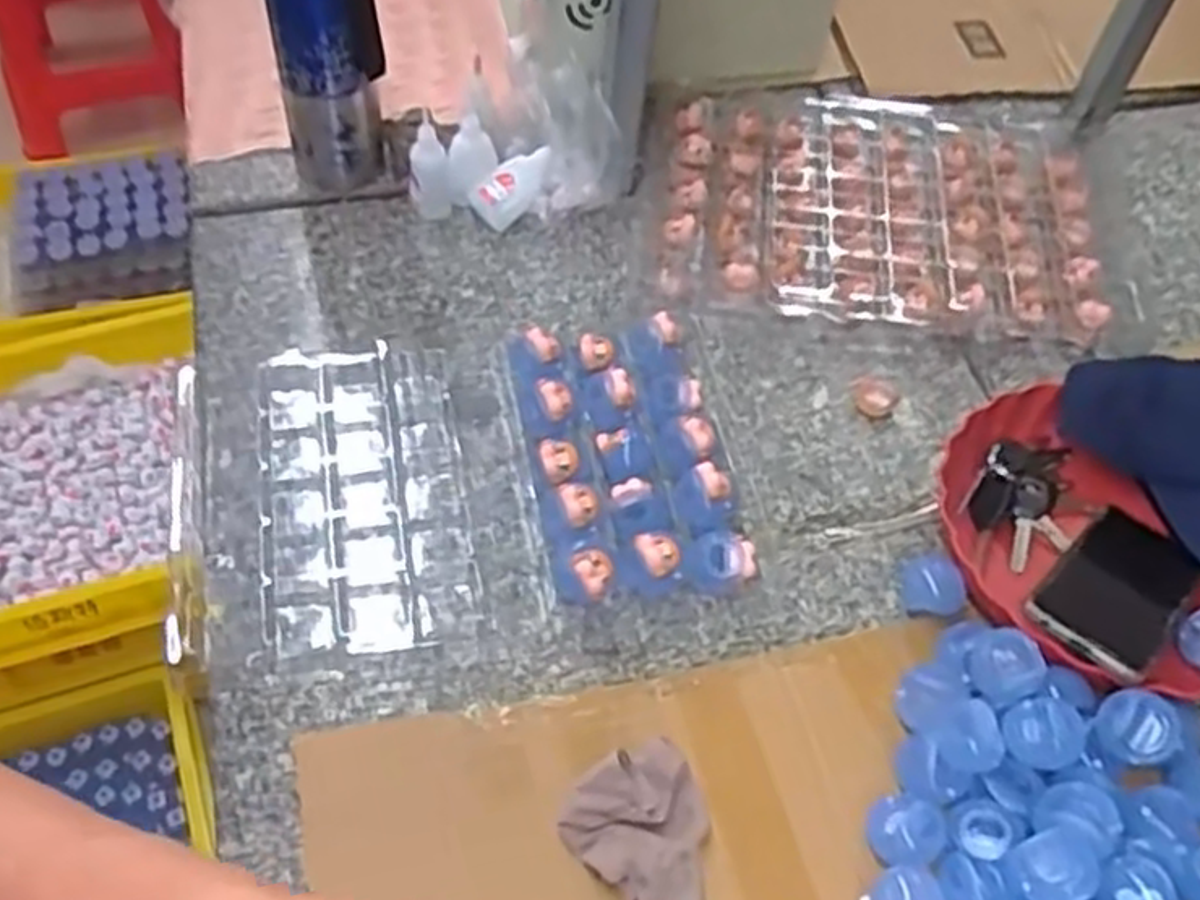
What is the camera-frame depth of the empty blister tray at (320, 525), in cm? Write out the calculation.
Edge pixels: (318, 351), (318, 667)
Real size parallel to the image plane ~ 22.2 cm
Size in pixels = 667 - 351 = 316 px
Focal length ~ 1080 px
Depth = focal length * real size / size in pixels = 1080 * 22.2 / 316 = 75.9 cm
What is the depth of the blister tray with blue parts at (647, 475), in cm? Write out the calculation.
Edge pixels: (595, 331), (653, 597)
Real size parallel to the image plane ~ 19.3 cm
Size in pixels = sqrt((653 - 595)**2 + (597 - 331)**2) = 272 px
Depth = focal length * real size / size in pixels = 1080 * 19.3 / 272 = 76.6 cm
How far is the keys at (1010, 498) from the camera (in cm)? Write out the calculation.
Edge pixels: (1017, 443), (1017, 573)
Real size parallel to the image plane ~ 9.2 cm
Size in pixels = 573 - 443 = 130 px
Depth = focal length * real size / size in pixels = 1080 * 9.2 / 130 = 76.4 cm
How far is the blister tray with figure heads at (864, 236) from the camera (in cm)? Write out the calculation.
Edge pixels: (646, 192), (1132, 246)
Real size parallel to the image plane ~ 41.8 cm
Size in pixels = sqrt((1132 - 646)**2 + (246 - 192)**2) = 489 px
Depth = focal length * real size / size in pixels = 1080 * 41.8 / 489 = 92.3 cm
